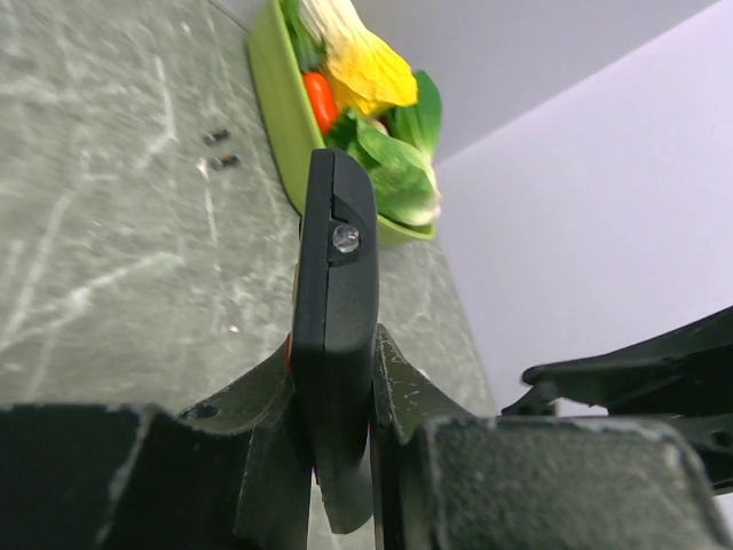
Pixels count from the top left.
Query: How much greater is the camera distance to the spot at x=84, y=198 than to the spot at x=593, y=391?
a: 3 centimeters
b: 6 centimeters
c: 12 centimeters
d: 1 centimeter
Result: b
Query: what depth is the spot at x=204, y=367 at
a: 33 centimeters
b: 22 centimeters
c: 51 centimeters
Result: a
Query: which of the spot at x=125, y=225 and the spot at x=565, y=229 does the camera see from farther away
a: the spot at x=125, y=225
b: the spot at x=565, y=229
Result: b
